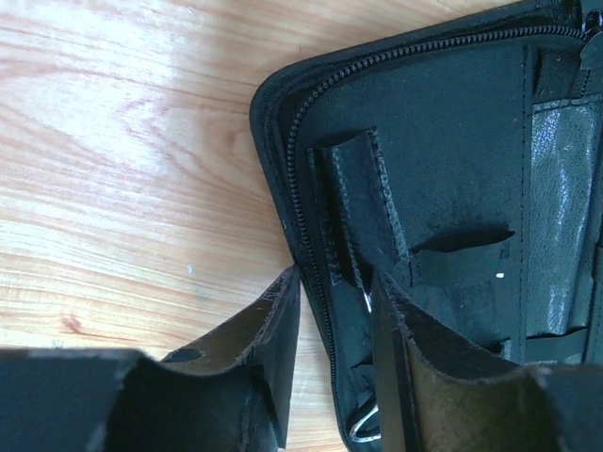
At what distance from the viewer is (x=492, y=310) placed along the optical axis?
0.173 metres

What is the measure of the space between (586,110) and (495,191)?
0.133 ft

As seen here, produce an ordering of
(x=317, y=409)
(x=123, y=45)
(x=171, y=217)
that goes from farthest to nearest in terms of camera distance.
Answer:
1. (x=317, y=409)
2. (x=171, y=217)
3. (x=123, y=45)

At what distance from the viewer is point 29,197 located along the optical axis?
0.127m

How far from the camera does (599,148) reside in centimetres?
13.9

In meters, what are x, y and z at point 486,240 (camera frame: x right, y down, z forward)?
(0.072, 0.006, 0.153)

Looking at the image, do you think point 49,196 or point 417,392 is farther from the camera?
point 49,196

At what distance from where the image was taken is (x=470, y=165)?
139 mm

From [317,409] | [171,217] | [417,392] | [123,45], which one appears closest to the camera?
[417,392]

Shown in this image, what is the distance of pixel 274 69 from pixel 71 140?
0.062m

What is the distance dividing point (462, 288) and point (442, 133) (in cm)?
6.8

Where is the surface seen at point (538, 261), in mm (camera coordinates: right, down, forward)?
(100, 15, 163)

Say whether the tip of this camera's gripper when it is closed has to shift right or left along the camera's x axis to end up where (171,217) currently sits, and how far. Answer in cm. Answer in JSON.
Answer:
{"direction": "left", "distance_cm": 5.5}

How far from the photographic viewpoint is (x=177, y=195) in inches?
5.29

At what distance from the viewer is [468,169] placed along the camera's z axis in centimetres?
14.0

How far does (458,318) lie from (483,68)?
103 millimetres

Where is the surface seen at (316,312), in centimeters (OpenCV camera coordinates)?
(0.6, 3.3, 15.7)

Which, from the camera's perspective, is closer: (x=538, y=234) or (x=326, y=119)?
(x=326, y=119)

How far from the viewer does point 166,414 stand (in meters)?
0.037

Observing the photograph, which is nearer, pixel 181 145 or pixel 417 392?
pixel 417 392

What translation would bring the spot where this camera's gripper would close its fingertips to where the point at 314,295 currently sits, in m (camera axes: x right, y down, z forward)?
(-0.008, 0.007, 0.004)

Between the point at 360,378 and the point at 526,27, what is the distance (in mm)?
146

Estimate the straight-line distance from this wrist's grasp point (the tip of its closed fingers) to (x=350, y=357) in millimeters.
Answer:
42

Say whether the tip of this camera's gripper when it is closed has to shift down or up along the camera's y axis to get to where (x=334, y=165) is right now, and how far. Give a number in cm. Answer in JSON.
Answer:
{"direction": "up", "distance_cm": 3.8}

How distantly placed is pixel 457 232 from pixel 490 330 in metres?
0.060

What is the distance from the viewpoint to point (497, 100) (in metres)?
0.129

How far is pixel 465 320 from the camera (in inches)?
6.83
